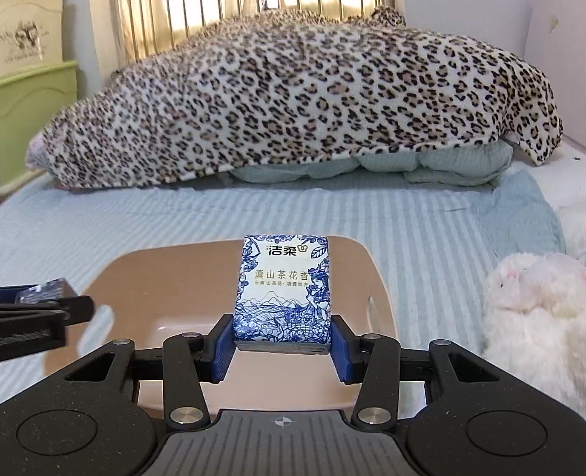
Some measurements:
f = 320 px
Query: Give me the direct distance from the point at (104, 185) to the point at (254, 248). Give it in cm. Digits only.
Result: 83.9
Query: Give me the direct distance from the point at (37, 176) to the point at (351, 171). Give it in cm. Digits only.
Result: 122.5
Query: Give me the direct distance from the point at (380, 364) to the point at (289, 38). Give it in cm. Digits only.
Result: 74.8
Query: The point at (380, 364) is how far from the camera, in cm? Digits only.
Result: 7.8
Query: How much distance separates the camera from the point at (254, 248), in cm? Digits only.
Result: 14.7
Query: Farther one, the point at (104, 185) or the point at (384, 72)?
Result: point at (104, 185)
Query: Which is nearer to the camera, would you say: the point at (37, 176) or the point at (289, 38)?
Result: point at (289, 38)
